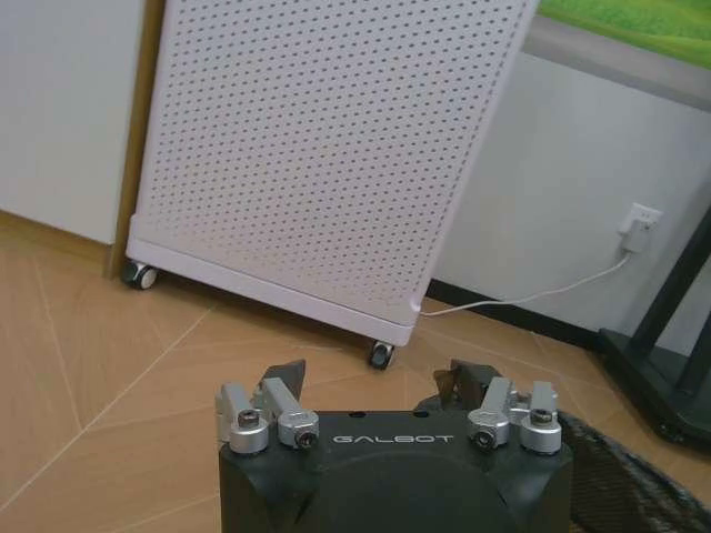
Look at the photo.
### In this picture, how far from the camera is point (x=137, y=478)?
48 cm

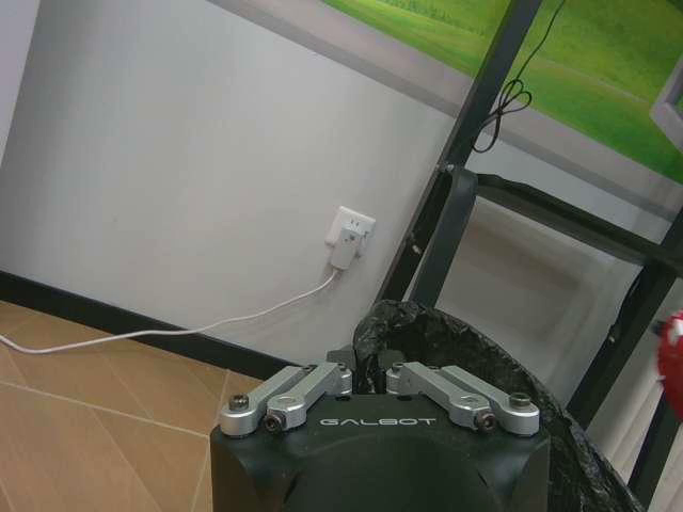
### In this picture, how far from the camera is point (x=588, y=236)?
74 cm

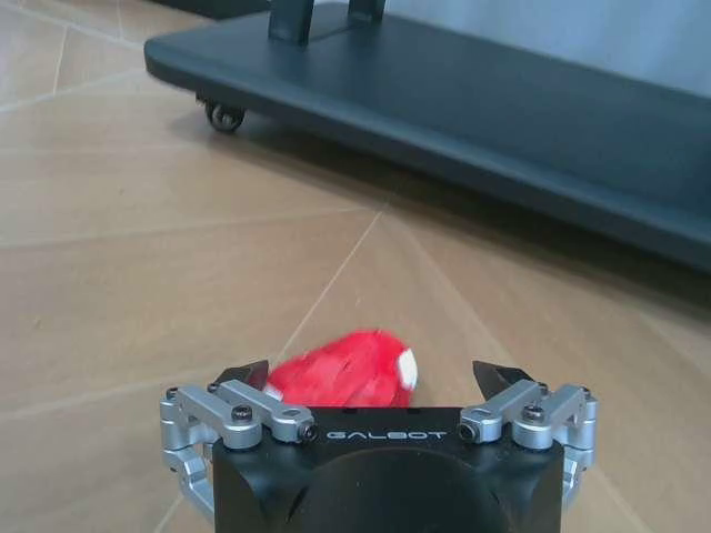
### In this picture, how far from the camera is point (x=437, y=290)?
33 cm

